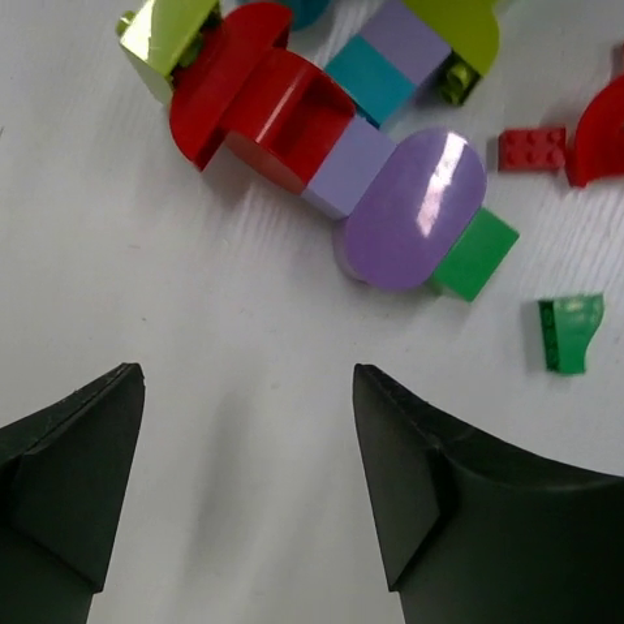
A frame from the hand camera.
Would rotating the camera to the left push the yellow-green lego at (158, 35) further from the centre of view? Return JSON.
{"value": "no"}
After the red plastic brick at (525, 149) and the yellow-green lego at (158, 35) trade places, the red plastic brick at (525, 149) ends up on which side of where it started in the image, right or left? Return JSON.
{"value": "left"}
